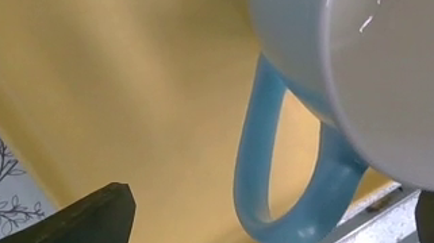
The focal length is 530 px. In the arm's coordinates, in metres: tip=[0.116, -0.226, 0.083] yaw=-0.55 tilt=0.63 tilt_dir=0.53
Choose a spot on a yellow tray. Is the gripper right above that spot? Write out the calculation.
Yellow tray: at (53, 2)
Where the gripper would land: (273, 196)
Gap right in the picture ≈ -0.055 m
Gap up in the picture ≈ 0.050 m
Picture right, in the arm's axes = (cos(yaw), sin(yaw)) = (cos(-0.55), sin(-0.55)) = (0.853, -0.523)
Picture up, in the arm's axes = (-sin(yaw), cos(yaw)) = (0.523, 0.853)
Move = gap right × picture right + gap up × picture up = -0.055 × (0.853, -0.523) + 0.050 × (0.523, 0.853) = (-0.021, 0.071) m
Target = tip + move = (0.116, -0.226) + (-0.021, 0.071) = (0.095, -0.155) m
Distance to move = √((-0.021)² + 0.071²) = 0.074 m
Lined up (within 0.02 m)? 0.074 ≥ 0.02, so no
